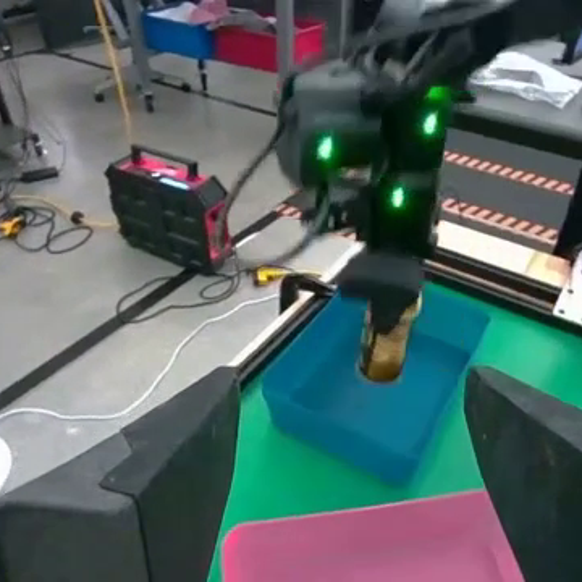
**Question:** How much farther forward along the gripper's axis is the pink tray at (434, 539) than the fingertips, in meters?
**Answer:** 0.286m

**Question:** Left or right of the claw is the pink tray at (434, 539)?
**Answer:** right

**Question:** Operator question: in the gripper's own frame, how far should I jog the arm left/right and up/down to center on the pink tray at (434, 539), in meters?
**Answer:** right 0.108m, then down 0.326m

